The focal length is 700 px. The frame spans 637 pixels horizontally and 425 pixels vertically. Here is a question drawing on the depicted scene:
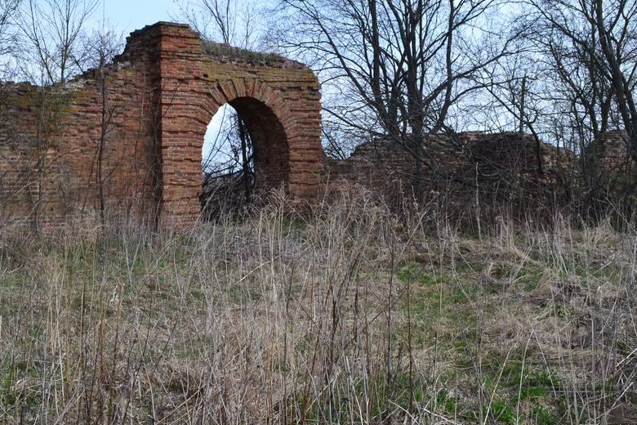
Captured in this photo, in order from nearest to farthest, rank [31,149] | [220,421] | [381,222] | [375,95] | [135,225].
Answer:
[220,421]
[381,222]
[135,225]
[31,149]
[375,95]

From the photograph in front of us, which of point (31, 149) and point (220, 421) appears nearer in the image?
point (220, 421)

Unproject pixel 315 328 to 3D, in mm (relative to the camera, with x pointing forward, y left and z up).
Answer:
(3218, 17, -521)

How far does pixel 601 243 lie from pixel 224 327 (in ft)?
19.2

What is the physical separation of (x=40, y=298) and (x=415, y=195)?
24.0 feet

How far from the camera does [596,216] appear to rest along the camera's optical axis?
35.8 ft

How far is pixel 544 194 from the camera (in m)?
11.0

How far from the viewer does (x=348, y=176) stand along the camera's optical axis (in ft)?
43.2

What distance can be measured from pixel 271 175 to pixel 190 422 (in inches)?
395

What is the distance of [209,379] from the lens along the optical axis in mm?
2650

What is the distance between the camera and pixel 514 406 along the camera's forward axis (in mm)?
3687

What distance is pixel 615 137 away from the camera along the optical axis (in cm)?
1425

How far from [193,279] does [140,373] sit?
8.52 ft

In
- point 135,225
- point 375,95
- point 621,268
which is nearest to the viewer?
point 621,268

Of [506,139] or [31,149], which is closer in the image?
[31,149]

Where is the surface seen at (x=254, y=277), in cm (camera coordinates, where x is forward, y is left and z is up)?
(575, 53, -53)

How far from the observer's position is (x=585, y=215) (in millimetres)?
11081

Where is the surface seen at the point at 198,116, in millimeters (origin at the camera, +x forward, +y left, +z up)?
(10874, 1875, 1504)

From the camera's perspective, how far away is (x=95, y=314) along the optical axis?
328 centimetres

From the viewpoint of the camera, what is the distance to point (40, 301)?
4.46m

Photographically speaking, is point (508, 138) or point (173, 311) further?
point (508, 138)

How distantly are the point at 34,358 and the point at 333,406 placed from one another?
5.68ft

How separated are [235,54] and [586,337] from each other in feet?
27.6
